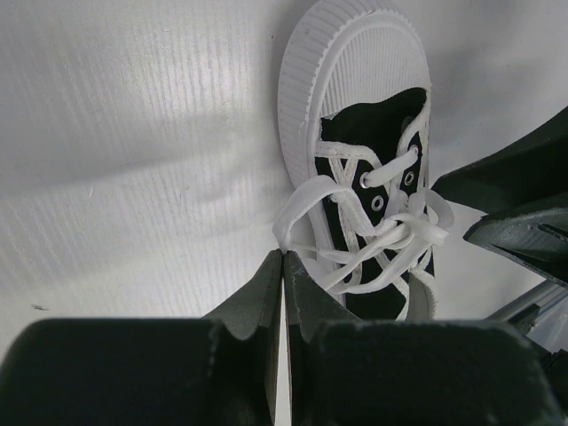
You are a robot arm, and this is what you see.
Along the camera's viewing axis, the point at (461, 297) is 43.6 cm out.
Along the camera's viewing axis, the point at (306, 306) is 8.6 cm out.
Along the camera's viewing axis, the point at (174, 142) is 17.2 cm out.
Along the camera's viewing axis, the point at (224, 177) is 19.5 cm out.
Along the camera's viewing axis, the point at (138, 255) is 18.8 cm out.
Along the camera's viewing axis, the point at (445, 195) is 22.0 cm out.
